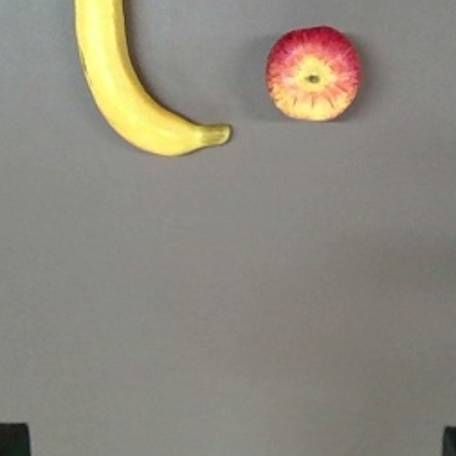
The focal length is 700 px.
In a pixel editor, which arrow, right or left, would you hold to drag a marker placed on the banana @ (132, 110) over to the apple @ (312, 63)?
Right

Poking the apple @ (312, 63) so it drifts toward the banana @ (132, 110): right or left side, as the camera sees it?
Right

